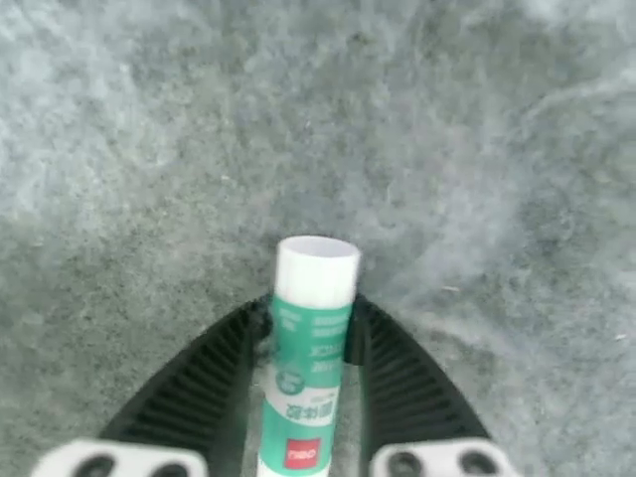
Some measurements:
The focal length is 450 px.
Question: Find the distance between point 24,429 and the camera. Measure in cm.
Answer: 13.1 cm.

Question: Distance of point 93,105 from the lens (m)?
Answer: 0.110 m.

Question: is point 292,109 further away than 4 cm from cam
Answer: Yes.

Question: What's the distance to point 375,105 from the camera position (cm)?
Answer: 10.9 cm.

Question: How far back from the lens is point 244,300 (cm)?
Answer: 12.2 cm.

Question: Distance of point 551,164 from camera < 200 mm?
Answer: Yes.

